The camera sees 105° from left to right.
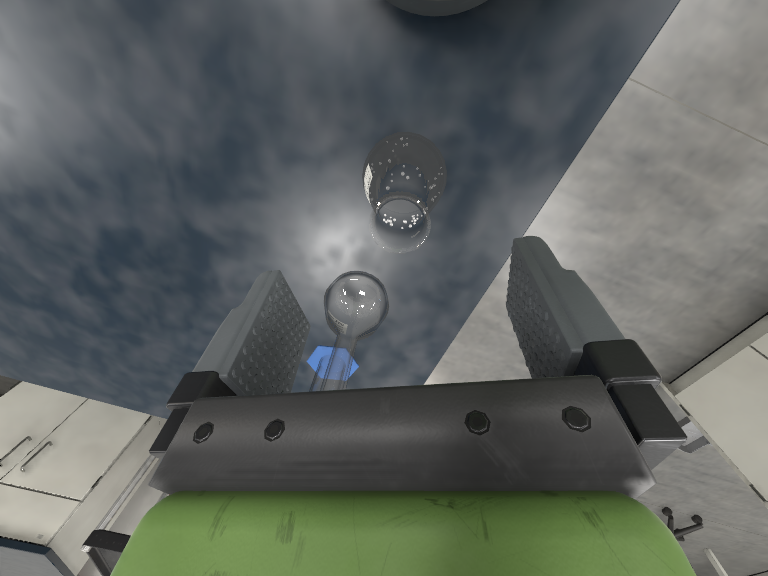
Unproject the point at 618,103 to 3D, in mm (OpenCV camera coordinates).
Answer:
(720, -567, 904)

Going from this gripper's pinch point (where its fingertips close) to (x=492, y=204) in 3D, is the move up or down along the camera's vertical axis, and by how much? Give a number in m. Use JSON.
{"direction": "up", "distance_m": 0.089}

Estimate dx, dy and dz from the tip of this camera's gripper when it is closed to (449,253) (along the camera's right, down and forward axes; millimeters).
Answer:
(72, -41, 217)

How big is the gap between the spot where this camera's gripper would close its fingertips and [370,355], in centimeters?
33.6

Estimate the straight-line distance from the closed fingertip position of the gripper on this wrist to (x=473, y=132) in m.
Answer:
0.224

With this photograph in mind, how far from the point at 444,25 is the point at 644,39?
16.0 centimetres

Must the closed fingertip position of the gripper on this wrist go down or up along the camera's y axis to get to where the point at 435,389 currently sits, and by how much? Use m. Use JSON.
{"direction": "down", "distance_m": 0.022}

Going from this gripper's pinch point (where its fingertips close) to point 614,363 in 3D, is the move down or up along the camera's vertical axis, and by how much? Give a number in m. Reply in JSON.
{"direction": "down", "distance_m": 0.017}

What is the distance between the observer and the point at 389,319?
40.9cm

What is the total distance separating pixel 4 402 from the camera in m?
1.605

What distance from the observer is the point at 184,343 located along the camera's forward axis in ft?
1.538

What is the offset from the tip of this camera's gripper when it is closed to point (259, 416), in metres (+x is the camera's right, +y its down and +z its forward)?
(-0.034, 0.029, -0.063)

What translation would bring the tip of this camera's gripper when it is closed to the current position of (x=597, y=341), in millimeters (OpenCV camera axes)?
(46, 13, -60)

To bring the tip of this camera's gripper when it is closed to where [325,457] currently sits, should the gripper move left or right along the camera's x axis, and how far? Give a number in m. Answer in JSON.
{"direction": "left", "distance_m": 0.017}

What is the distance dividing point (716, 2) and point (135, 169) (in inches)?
54.25

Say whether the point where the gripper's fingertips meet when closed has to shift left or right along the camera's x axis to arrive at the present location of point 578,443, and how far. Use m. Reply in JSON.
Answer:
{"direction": "right", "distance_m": 0.029}

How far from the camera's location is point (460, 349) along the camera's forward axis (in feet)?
4.916

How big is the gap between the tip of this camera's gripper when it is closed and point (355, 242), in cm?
22.9

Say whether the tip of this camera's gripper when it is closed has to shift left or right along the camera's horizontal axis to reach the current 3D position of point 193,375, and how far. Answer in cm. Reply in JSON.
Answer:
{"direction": "left", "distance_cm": 6.3}

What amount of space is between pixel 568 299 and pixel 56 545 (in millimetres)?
2308
